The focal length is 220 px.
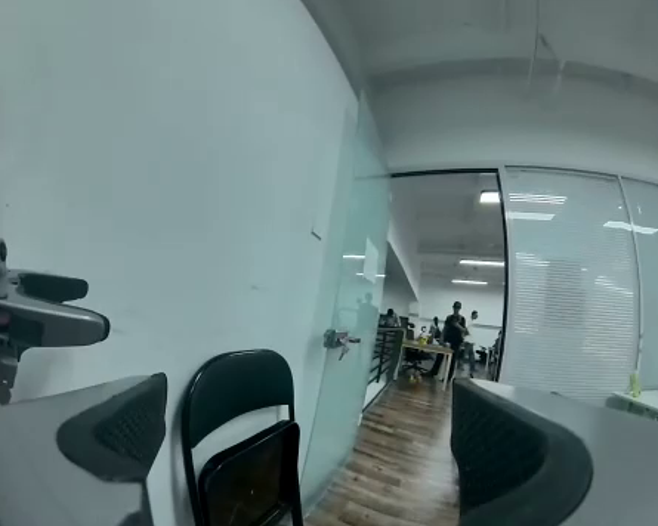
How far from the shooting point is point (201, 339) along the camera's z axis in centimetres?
47.2

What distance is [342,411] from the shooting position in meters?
1.072

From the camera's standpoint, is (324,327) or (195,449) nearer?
(195,449)

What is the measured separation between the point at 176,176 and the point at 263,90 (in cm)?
45.9

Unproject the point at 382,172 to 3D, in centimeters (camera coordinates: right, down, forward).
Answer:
(40.5, -68.1, 161.6)

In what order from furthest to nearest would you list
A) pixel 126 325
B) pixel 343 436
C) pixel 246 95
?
pixel 343 436 > pixel 246 95 > pixel 126 325

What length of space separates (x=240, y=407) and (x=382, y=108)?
2.699m

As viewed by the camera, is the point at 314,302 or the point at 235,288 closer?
the point at 235,288

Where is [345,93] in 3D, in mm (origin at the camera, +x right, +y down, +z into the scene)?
(121, -1042, 1205)

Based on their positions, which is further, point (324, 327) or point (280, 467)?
point (324, 327)

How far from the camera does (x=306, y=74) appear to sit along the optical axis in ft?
2.755

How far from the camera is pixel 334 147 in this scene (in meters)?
1.088

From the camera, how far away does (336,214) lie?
1116 millimetres

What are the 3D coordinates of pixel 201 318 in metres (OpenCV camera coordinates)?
(-0.305, 0.134, 0.476)

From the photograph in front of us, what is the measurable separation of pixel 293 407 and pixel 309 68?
1.443 metres

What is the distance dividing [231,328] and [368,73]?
2574 mm

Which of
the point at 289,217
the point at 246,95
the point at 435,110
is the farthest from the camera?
the point at 435,110

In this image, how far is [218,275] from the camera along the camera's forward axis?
1.705ft

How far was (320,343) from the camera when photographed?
3.345 feet

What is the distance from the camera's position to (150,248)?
36.4 cm

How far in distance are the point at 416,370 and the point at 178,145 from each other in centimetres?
539.0

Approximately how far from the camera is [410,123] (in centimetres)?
192.9

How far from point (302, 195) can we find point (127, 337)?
724 millimetres
